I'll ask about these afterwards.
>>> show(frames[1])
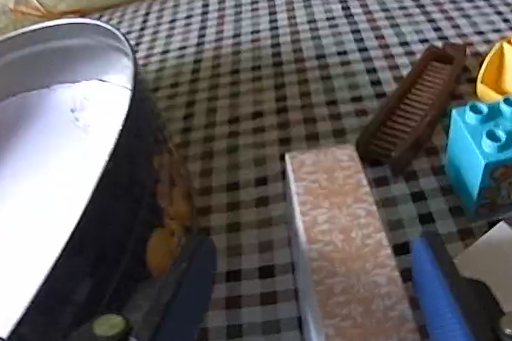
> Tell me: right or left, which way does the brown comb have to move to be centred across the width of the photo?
left
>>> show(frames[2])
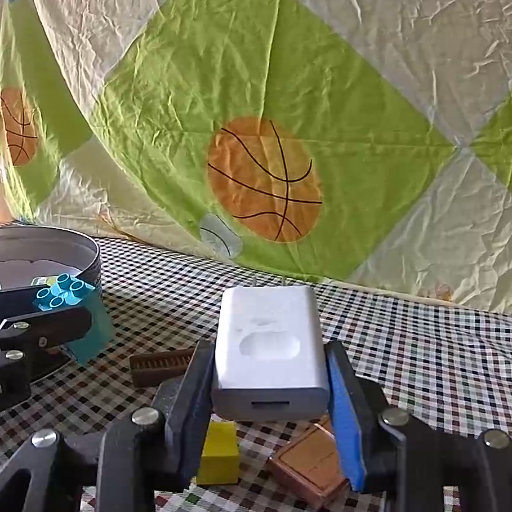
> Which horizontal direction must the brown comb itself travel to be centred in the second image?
right
